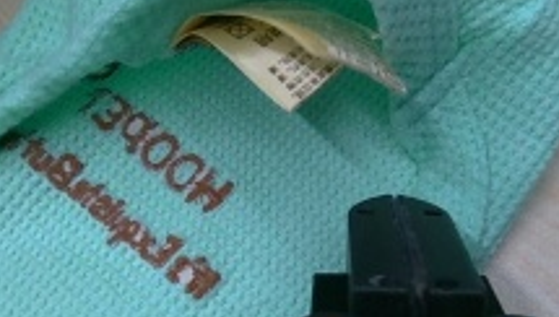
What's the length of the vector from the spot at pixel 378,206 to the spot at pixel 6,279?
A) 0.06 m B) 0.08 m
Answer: B
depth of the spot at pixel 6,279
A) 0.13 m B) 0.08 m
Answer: A
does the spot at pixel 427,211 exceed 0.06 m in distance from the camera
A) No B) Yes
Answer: B
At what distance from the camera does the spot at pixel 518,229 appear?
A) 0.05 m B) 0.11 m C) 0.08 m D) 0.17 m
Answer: B
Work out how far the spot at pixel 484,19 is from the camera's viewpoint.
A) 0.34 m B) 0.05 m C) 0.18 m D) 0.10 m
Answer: D
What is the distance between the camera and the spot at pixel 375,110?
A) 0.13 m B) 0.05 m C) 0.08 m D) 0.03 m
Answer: A
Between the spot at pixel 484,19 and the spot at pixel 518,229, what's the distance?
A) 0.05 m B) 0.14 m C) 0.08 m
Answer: A
